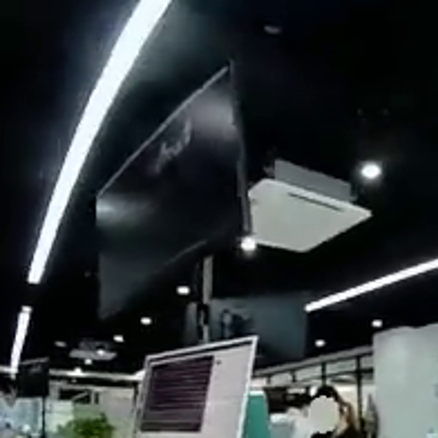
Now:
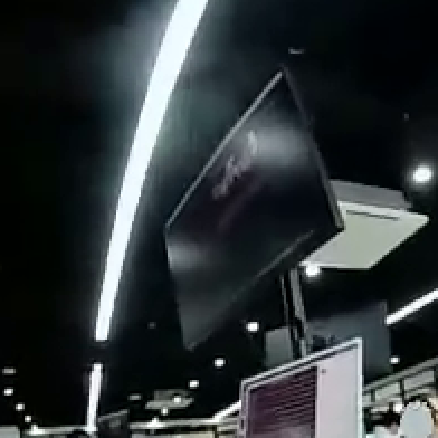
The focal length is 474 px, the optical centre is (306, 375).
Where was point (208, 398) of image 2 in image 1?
[131, 354]
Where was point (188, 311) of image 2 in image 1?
[108, 280]
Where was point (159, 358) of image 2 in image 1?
[87, 310]
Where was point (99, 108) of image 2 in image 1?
[64, 58]
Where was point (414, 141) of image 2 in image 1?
[367, 139]
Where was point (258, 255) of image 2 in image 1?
[174, 242]
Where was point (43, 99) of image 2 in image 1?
[16, 39]
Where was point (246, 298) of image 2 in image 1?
[158, 280]
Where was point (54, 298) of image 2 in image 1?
out of view
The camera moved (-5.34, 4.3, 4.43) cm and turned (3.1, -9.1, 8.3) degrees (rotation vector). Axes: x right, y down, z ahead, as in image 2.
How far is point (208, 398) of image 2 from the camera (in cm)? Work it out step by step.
Match in image 1: (131, 354)
Lens distortion: too large to triangulate
Depth by eye ~ 578.2 cm
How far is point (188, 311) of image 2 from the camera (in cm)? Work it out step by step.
Match in image 1: (108, 280)
Lens distortion: too large to triangulate
Depth by eye ~ 108.6 cm
